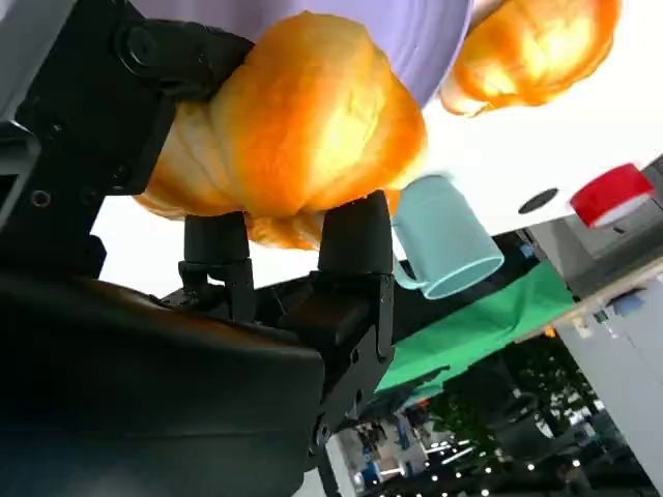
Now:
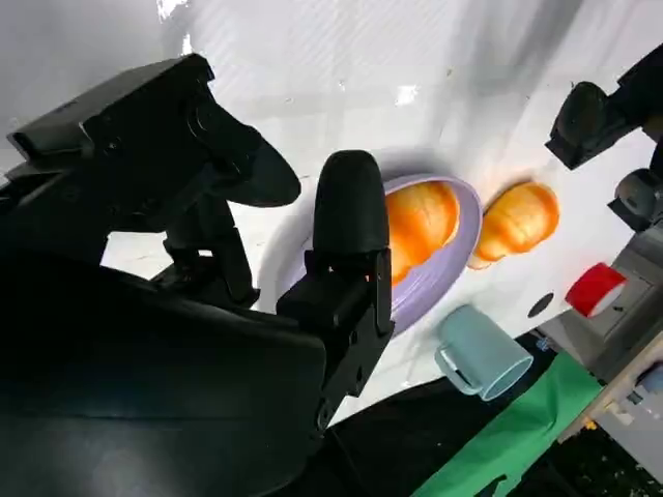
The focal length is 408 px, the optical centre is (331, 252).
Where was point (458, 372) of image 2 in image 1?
[404, 258]
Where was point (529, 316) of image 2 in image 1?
[521, 212]
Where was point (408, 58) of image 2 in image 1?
out of view
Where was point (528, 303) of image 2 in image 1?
[524, 195]
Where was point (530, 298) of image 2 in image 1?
[528, 188]
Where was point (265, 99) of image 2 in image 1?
out of view
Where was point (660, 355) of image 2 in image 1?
[642, 282]
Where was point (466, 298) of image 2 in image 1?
[440, 165]
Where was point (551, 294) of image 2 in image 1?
[555, 190]
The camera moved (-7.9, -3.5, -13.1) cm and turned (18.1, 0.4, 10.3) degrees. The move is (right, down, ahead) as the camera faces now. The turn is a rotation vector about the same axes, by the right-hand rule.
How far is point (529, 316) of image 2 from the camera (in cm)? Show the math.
In image 1: (521, 212)
Lens distortion: small
With the camera's turn undone = (521, 212) rotated by (-18.1, -0.4, -10.3) degrees = (520, 308)
Parallax in x = 520 − 529 = -9 px, too small to triangulate
Depth by eye ≈ 69.0 cm
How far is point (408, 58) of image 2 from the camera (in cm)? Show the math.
In image 1: out of view, so can't triangulate
Depth by eye ≈ 23.8 cm
